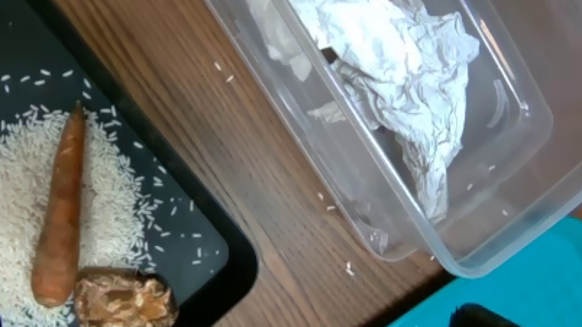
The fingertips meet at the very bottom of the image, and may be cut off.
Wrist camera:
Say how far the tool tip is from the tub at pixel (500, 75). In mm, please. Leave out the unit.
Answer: 363
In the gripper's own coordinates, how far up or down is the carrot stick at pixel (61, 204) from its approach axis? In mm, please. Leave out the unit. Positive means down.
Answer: 80
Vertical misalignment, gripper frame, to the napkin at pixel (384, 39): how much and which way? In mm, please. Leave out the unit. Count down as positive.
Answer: -7
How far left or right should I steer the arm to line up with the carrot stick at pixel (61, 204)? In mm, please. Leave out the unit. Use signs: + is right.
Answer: -100
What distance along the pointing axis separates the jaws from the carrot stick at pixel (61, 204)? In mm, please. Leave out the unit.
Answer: 173
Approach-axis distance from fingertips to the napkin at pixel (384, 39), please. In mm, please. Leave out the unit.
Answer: 231
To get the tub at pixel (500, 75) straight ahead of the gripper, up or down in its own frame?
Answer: down
